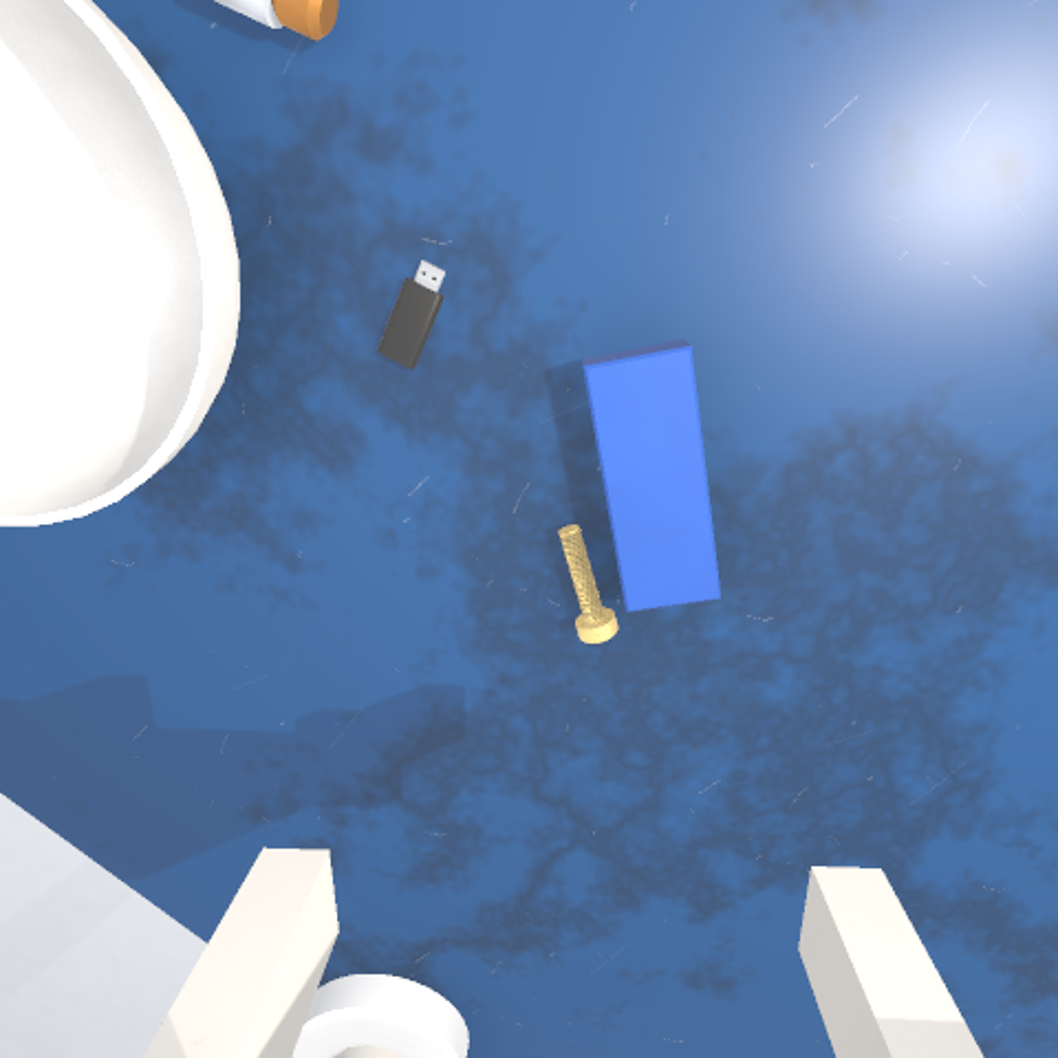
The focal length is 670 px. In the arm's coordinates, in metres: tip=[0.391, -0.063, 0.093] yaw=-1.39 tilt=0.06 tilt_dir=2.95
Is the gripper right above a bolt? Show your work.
Bolt: pixel (594, 613)
Spot straight below the gripper: (579, 581)
Error right in the image ≈ 0.006 m
Error up in the image ≈ -0.008 m
Image right, in the arm's axes = (cos(yaw), sin(yaw)) = (cos(-1.39), sin(-1.39)) = (0.180, -0.984)
Image up, in the arm's axes = (-sin(yaw), cos(yaw)) = (0.984, 0.180)
Move = error right · image right + error up · image up = 0.006 · (0.180, -0.984) + (-0.008) · (0.984, 0.180) = (-0.007, -0.007) m
Target = tip + move = (0.391, -0.063) + (-0.007, -0.007) = (0.384, -0.070) m
Length of the move = √((-0.007)² + (-0.007)²) = 0.010 m
Lined up (within 0.02 m)? 0.010 < 0.02, so yes
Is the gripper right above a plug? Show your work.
Plug: pixel (413, 316)
Spot straight below the gripper: (579, 581)
Error right in the image ≈ -0.055 m
Error up in the image ≈ 0.095 m
Image right, in the arm's axes = (cos(yaw), sin(yaw)) = (cos(-1.39), sin(-1.39)) = (0.180, -0.984)
Image up, in the arm's axes = (-sin(yaw), cos(yaw)) = (0.984, 0.180)
Move = error right · image right + error up · image up = -0.055 · (0.180, -0.984) + 0.095 · (0.984, 0.180) = (0.084, 0.071) m
Target = tip + move = (0.391, -0.063) + (0.084, 0.071) = (0.475, 0.008) m
Length of the move = √(0.084² + 0.071²) = 0.110 m
Lined up (within 0.02 m)? 0.110 ≥ 0.02, so no
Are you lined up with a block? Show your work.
Block: pixel (653, 474)
Spot straight below the gripper: (579, 581)
Error right in the image ≈ 0.023 m
Error up in the image ≈ 0.049 m
Image right, in the arm's axes = (cos(yaw), sin(yaw)) = (cos(-1.39), sin(-1.39)) = (0.180, -0.984)
Image up, in the arm's axes = (-sin(yaw), cos(yaw)) = (0.984, 0.180)
Move = error right · image right + error up · image up = 0.023 · (0.180, -0.984) + 0.049 · (0.984, 0.180) = (0.052, -0.014) m
Target = tip + move = (0.391, -0.063) + (0.052, -0.014) = (0.443, -0.077) m
Length of the move = √(0.052² + (-0.014)²) = 0.054 m
Lined up (within 0.02 m)? 0.054 ≥ 0.02, so no
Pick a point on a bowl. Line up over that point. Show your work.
Bowl: pixel (20, 261)
Spot straight below the gripper: (579, 581)
Error right in the image ≈ -0.184 m
Error up in the image ≈ 0.111 m
Image right, in the arm's axes = (cos(yaw), sin(yaw)) = (cos(-1.39), sin(-1.39)) = (0.180, -0.984)
Image up, in the arm's axes = (-sin(yaw), cos(yaw)) = (0.984, 0.180)
Move = error right · image right + error up · image up = -0.184 · (0.180, -0.984) + 0.111 · (0.984, 0.180) = (0.076, 0.201) m
Target = tip + move = (0.391, -0.063) + (0.076, 0.201) = (0.467, 0.138) m
Length of the move = √(0.076² + 0.201²) = 0.215 m
Lined up before moving (within 0.02 m)? 0.215 ≥ 0.02, so no
